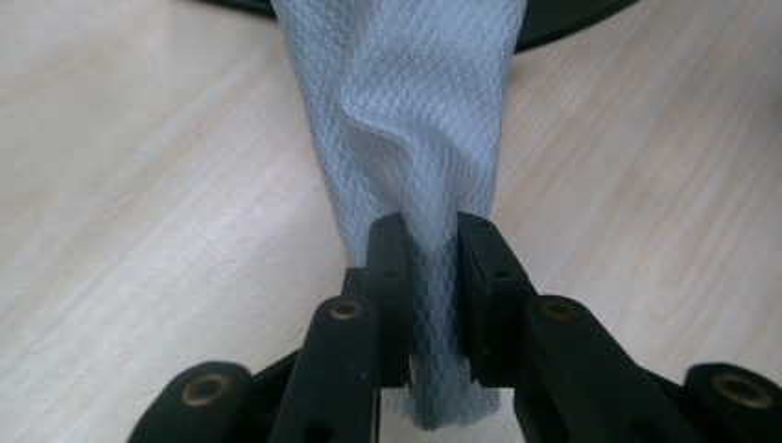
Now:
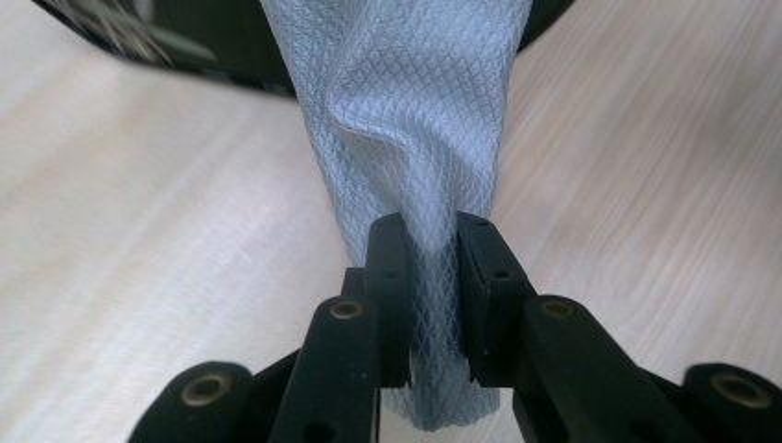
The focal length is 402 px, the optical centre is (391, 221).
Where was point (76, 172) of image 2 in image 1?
[59, 92]
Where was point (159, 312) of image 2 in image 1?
[152, 266]
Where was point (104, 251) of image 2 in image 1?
[88, 189]
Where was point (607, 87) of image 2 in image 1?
[661, 61]
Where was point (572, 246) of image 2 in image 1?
[620, 227]
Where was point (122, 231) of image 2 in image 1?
[112, 167]
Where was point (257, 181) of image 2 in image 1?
[277, 124]
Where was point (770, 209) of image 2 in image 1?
out of view
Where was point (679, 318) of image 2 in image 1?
[727, 313]
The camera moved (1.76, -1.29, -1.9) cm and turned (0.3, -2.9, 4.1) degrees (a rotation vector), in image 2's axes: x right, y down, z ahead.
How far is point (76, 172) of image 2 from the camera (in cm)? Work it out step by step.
In image 1: (59, 92)
Lens distortion: small
Without the rotation = (59, 92) rotated by (-0.3, 2.9, -4.1) degrees = (85, 122)
Shift in y = 122 - 172 = -50 px
Pixels from centre = 122 - 221 = -99 px
Depth = (focal length * move down - pixels from centre * move ahead) / shift = (402 * (-1.29) - (-99) * (-1.9)) / (-50) = (-518.58 - 188.1) / (-50) = -706.68 / (-50) = 14.1 cm
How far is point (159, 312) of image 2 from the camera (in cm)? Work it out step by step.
In image 1: (152, 266)
Lens distortion: small
Without the rotation = (152, 266) rotated by (-0.3, 2.9, -4.1) degrees = (182, 283)
Shift in y = 283 - 312 = -29 px
Pixels from centre = 283 - 221 = 62 px
Depth = (focal length * move down - pixels from centre * move ahead) / shift = (402 * (-1.29) - 62 * (-1.9)) / (-29) = (-518.58 - (-117.8)) / (-29) = -400.78 / (-29) = 13.8 cm
